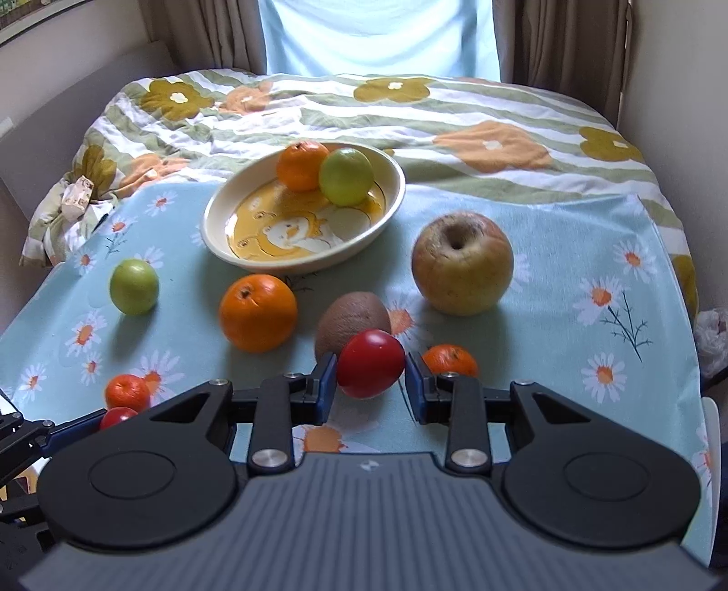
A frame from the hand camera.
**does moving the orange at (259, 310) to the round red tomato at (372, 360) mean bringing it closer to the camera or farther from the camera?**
Closer.

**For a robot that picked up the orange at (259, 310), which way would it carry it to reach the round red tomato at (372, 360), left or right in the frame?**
Right.

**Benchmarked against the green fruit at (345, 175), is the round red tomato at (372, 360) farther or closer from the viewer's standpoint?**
Closer.

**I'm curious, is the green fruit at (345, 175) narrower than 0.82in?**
Nope.

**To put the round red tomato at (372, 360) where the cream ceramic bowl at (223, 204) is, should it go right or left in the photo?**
Left.

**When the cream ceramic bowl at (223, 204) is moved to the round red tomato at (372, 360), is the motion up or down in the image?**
Down.

